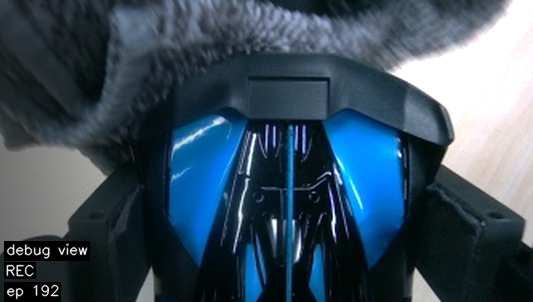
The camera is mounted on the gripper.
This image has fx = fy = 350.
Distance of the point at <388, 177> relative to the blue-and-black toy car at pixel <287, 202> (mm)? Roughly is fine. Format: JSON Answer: {"result_mm": 22}
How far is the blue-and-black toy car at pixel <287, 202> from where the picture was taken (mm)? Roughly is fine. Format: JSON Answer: {"result_mm": 75}
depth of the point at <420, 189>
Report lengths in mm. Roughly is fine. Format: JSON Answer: {"result_mm": 78}
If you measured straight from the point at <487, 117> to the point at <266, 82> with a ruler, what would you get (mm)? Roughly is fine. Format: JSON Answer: {"result_mm": 245}
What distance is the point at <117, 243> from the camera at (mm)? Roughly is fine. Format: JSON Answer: {"result_mm": 62}
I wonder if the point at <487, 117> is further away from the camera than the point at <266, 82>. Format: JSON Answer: {"result": true}
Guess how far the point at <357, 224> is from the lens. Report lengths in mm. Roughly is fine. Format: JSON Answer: {"result_mm": 76}
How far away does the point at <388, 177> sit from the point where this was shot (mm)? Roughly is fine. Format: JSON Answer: {"result_mm": 76}
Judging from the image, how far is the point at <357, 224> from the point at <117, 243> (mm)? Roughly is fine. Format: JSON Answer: {"result_mm": 49}
